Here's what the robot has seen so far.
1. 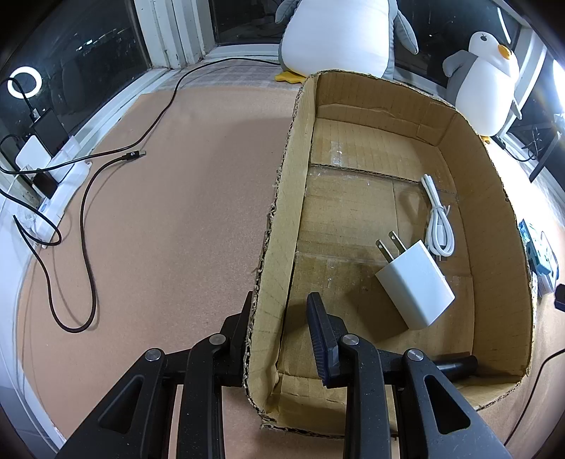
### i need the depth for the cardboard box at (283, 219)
10.5 cm

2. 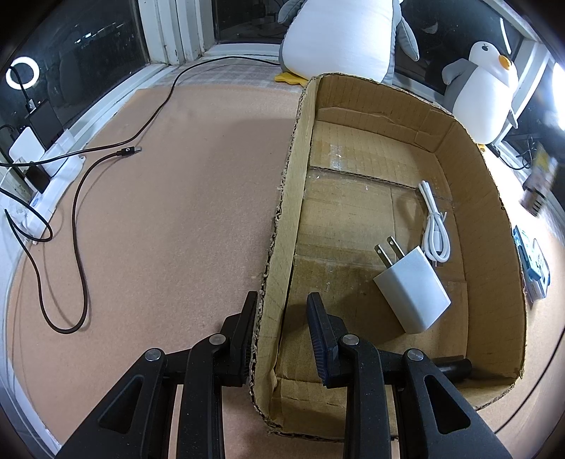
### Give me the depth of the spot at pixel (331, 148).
18.9 cm

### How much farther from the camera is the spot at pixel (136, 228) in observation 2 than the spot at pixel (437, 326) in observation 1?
3.4 cm

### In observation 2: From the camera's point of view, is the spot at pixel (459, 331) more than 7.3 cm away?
yes

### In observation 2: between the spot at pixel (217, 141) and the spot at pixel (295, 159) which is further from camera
the spot at pixel (217, 141)

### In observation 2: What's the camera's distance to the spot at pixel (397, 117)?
18.5 cm

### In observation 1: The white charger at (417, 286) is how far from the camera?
10.7 cm

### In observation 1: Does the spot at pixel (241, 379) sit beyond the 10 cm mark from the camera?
no

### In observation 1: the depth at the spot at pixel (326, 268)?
14.0 cm

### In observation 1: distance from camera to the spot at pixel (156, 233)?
15.9 cm

